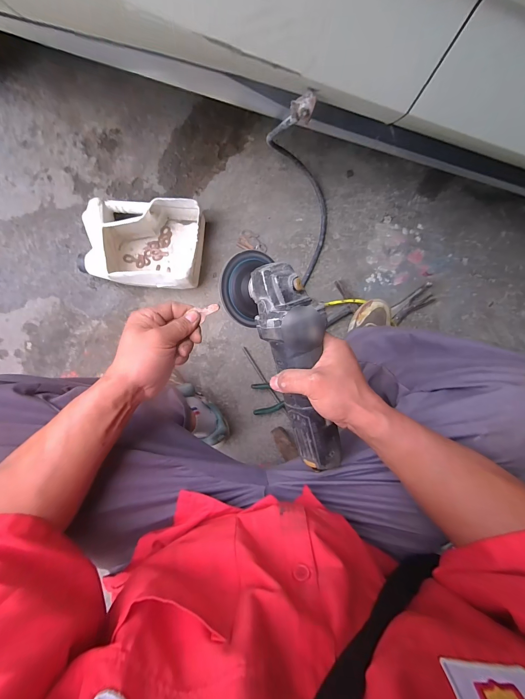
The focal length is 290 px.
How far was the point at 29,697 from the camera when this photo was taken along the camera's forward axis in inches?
6.07

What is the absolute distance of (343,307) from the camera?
774 millimetres

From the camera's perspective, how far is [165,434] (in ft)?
1.376

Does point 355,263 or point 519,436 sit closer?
point 519,436

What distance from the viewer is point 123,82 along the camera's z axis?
755 mm

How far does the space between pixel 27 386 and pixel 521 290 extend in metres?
1.142

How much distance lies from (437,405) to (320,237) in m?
0.568

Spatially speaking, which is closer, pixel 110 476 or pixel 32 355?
pixel 110 476

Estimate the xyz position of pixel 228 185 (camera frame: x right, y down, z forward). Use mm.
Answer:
(-95, -453, 796)

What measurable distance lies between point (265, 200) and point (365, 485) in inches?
28.38

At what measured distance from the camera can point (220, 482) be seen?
0.398m

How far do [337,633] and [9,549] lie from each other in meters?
0.272

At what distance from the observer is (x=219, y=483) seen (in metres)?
0.396

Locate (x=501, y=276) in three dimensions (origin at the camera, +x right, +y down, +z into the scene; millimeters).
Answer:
(673, -205, 813)

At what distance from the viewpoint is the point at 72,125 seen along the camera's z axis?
0.753 metres

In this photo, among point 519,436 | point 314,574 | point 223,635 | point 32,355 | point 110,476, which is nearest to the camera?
point 223,635

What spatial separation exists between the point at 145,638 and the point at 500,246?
1.070 m

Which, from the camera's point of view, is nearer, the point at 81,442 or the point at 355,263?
the point at 81,442

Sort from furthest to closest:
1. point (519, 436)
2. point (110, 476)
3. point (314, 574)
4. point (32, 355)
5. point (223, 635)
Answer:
point (32, 355)
point (110, 476)
point (519, 436)
point (314, 574)
point (223, 635)

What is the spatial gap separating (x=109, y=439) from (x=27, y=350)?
0.625 meters

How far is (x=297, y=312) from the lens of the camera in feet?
0.993

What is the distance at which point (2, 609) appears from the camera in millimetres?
196

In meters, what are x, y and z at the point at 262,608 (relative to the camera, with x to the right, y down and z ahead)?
(0.000, 0.193, 0.215)
